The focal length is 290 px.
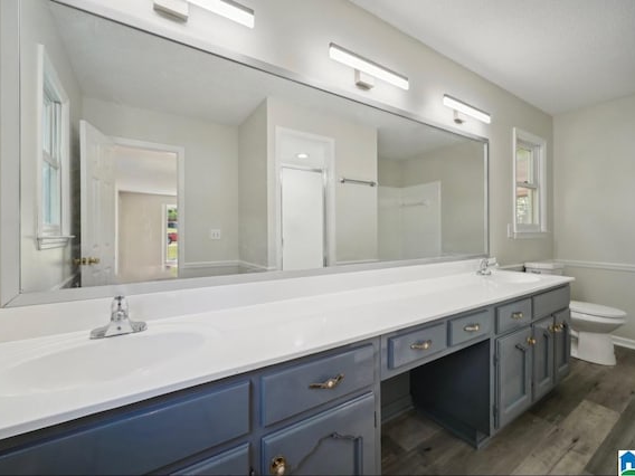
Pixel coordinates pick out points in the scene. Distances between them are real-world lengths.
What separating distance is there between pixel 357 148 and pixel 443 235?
3.17ft

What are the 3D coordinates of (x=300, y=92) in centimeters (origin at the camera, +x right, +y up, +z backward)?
(-8, 72, -142)

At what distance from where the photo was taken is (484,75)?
2297 mm

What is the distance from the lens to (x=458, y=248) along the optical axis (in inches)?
86.6

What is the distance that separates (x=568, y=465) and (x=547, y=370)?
0.54 metres

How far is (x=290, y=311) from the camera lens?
4.09 feet

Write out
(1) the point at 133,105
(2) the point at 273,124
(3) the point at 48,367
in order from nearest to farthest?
(3) the point at 48,367 < (1) the point at 133,105 < (2) the point at 273,124

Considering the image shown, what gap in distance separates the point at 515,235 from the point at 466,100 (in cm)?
131

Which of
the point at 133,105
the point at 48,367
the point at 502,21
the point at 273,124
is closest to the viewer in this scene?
the point at 48,367

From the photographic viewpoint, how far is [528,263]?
2730 mm

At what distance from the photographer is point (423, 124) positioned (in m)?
1.95

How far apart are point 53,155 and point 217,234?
0.58m

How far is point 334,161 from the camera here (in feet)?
5.20

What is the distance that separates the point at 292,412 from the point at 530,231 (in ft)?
9.72

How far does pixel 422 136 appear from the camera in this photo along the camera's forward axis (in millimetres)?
1974

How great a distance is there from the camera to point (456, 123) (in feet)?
7.07

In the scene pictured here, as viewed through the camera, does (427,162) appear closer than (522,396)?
No

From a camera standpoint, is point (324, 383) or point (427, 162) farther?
point (427, 162)

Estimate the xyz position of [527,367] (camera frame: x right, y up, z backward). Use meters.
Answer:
(1.21, -0.74, -1.61)

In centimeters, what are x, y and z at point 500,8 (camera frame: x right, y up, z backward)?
(106, 133, -163)

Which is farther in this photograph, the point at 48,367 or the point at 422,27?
the point at 422,27

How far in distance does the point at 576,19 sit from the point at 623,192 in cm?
185

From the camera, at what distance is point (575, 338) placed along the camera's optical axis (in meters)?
2.48
